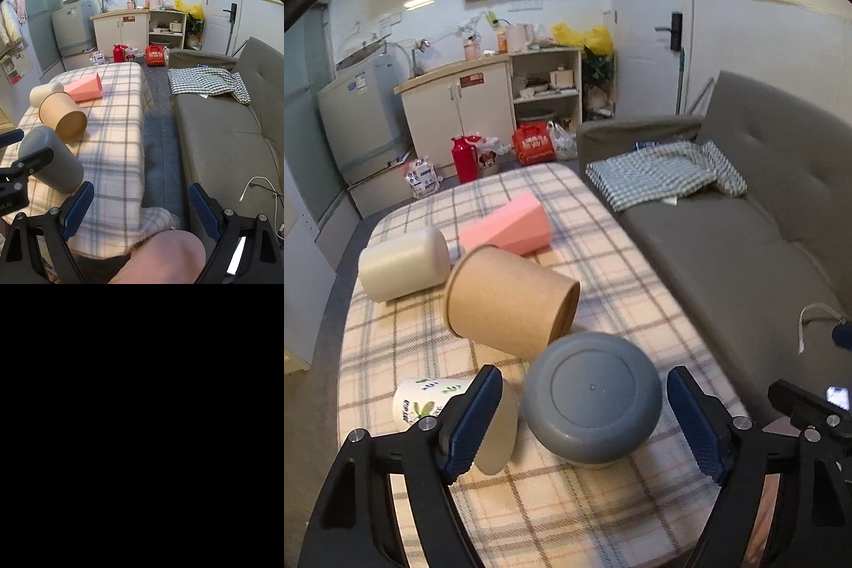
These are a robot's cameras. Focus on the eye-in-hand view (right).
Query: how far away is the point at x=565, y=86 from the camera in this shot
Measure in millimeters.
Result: ~1565mm
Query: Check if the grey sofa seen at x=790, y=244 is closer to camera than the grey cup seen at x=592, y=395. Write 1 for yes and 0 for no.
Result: 0
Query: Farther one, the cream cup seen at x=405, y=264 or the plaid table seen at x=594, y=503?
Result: The cream cup
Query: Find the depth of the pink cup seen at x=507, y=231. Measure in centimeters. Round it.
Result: ~28cm
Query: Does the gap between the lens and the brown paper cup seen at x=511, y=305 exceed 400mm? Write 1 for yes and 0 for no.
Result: 0
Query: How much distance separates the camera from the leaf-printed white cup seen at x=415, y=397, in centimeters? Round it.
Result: ~15cm
